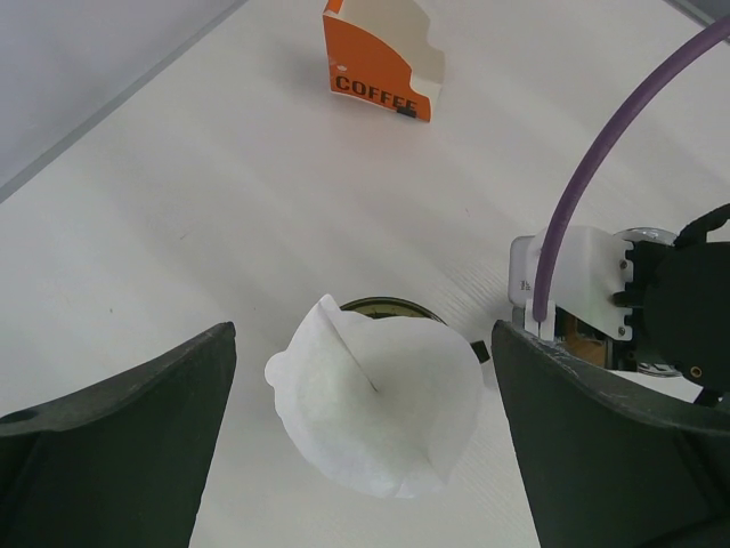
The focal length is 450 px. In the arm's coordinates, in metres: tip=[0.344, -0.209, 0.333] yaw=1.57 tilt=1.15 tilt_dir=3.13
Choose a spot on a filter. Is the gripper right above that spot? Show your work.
Filter: at (376, 400)
Spot straight below the gripper: (362, 365)
Offset right in the picture ≈ 0.010 m
Offset up in the picture ≈ -0.022 m
Picture right, in the arm's axes = (cos(yaw), sin(yaw)) = (cos(1.57), sin(1.57)) = (0.001, 1.000)
Picture up, in the arm's axes = (-sin(yaw), cos(yaw)) = (-1.000, 0.001)
Move = offset right × picture right + offset up × picture up = 0.010 × (0.001, 1.000) + (-0.022) × (-1.000, 0.001) = (0.022, 0.010) m
Target = tip + move = (0.344, -0.209) + (0.022, 0.010) = (0.366, -0.199) m
Length of the move = √(0.022² + 0.010²) = 0.024 m
Lined up (within 0.02 m)? 0.024 ≥ 0.02, so no
